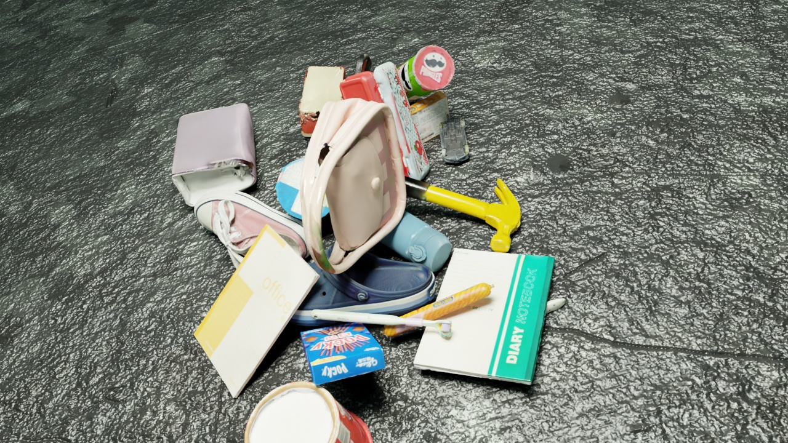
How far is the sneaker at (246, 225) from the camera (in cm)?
92.2
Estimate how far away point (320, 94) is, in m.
1.102
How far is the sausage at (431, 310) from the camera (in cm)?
75.4
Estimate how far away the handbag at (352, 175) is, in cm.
73.9
